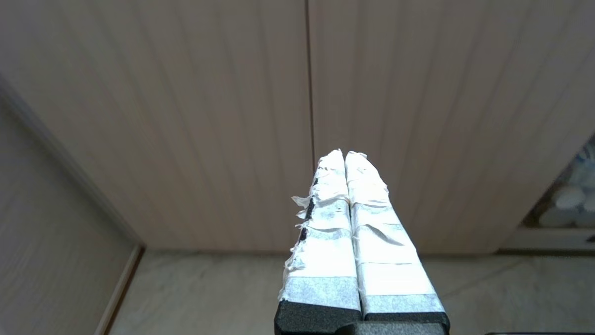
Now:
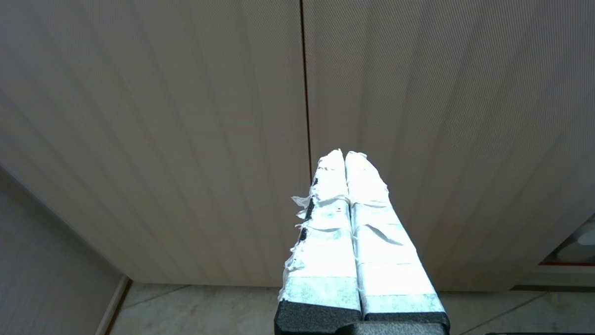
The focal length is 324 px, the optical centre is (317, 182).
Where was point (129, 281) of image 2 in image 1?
[142, 249]
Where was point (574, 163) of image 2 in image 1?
[541, 118]
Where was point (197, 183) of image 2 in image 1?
[211, 140]
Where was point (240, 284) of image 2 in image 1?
[246, 249]
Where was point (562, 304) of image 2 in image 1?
[544, 268]
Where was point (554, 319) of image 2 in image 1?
[536, 280]
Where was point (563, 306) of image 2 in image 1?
[545, 269]
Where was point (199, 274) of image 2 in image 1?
[208, 238]
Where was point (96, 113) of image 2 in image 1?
[126, 72]
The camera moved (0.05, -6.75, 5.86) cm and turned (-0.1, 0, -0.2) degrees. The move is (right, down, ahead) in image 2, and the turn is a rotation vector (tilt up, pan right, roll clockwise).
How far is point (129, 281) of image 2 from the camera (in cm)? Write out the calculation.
Match in image 1: (142, 249)
Lens distortion: small
Corrected for the turn = (142, 249) rotated by (0.1, 0, 0.2) degrees = (142, 248)
Disparity in y = 248 - 281 = -33 px
Pixels from centre = 248 - 182 = 66 px
Depth = (focal length * move down - pixels from centre * move ahead) / disparity = (324 * (-6.75) - 66 * 5.86) / (-33) = (-2187 - 386.76) / (-33) = -2573.76 / (-33) = 78.0 cm
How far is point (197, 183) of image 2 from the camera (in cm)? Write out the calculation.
Match in image 1: (211, 140)
Lens distortion: small
Corrected for the turn = (211, 140) rotated by (0.1, 0, 0.2) degrees = (211, 139)
Disparity in y = 139 - 183 = -44 px
Pixels from centre = 139 - 182 = -43 px
Depth = (focal length * move down - pixels from centre * move ahead) / disparity = (324 * (-6.75) - (-43) * 5.86) / (-44) = (-2187 - (-251.98)) / (-44) = -1935.02 / (-44) = 44.0 cm
